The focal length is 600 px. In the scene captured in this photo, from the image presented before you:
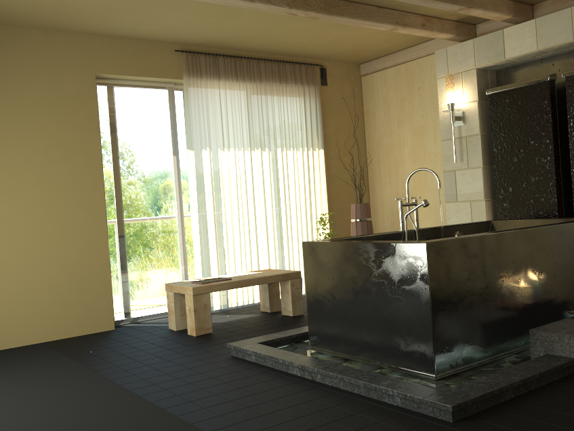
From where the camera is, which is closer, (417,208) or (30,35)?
(417,208)

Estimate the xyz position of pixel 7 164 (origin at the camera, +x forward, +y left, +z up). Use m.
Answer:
(4.92, 2.31, 0.42)

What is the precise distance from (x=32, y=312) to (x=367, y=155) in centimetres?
418

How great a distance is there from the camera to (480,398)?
272 centimetres

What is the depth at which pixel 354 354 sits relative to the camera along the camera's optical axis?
12.1 ft

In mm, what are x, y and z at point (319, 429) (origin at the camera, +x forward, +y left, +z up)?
(2645, -143, -942)

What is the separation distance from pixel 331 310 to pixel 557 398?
1.42 meters

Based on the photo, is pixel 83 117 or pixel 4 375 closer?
pixel 4 375

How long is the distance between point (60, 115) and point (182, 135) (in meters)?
1.29

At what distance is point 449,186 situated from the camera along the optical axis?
5.97 metres

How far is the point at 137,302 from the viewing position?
5.72 meters

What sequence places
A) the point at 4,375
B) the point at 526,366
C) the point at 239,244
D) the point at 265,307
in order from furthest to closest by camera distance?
the point at 239,244 → the point at 265,307 → the point at 4,375 → the point at 526,366

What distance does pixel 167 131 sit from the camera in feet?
19.6

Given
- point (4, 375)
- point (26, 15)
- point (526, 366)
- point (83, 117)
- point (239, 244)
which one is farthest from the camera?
point (239, 244)

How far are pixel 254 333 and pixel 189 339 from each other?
52 centimetres

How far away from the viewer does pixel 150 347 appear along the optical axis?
455 cm

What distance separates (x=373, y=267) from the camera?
3499 mm

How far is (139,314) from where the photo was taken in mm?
5733

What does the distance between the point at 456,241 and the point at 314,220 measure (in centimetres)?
353

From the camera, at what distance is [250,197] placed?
20.5ft

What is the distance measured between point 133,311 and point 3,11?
2811mm

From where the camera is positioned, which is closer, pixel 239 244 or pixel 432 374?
pixel 432 374

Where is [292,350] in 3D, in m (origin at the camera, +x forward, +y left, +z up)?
(4.09, -0.04, -0.92)
